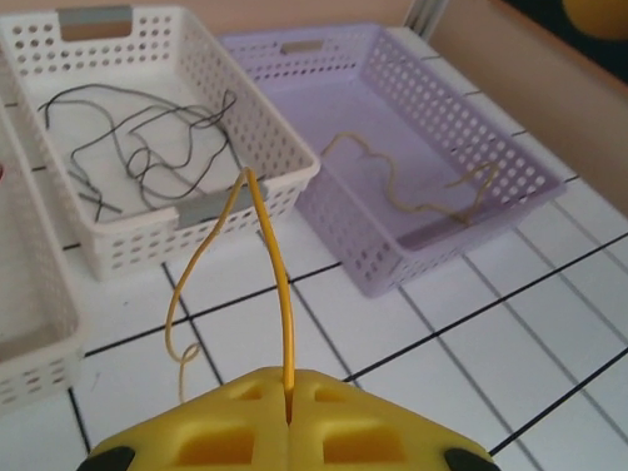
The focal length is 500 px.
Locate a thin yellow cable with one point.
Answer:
(278,274)

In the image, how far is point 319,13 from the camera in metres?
0.773

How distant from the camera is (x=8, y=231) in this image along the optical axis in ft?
1.284

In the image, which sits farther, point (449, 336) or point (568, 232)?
point (568, 232)

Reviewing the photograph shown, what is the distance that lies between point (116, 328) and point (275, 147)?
222 mm

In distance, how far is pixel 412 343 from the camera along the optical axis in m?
0.450

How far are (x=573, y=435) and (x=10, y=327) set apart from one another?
1.512ft

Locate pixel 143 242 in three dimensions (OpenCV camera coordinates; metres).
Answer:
(-0.132, 0.005, 0.375)

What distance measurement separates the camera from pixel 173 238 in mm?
396

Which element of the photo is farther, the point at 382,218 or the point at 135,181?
the point at 382,218

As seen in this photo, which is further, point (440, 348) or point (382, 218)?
point (382, 218)

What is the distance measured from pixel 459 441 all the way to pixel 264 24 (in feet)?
2.459

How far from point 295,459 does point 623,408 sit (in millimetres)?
515

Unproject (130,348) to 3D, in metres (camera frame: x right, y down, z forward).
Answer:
(-0.139, 0.086, 0.368)

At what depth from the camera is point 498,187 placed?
1.960 ft

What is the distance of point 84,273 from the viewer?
0.394 meters

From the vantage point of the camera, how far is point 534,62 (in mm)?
787

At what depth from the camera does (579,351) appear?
0.504 m
